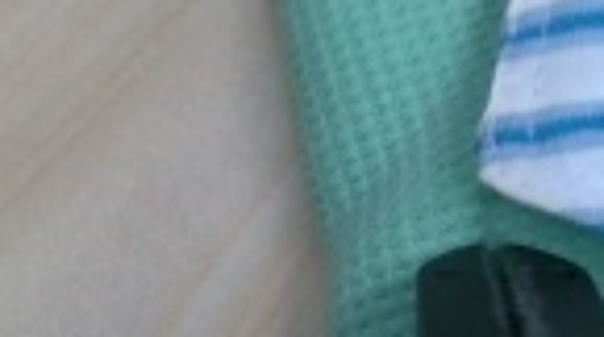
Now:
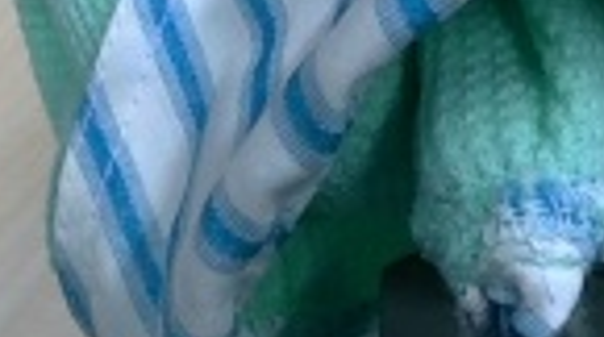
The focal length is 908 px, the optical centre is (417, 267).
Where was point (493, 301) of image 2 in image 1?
moved
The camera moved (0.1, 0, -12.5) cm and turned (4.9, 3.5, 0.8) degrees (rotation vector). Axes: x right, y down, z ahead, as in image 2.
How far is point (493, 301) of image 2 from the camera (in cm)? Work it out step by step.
Match in image 1: it moved, so can't triangulate
Depth ≈ 9.3 cm
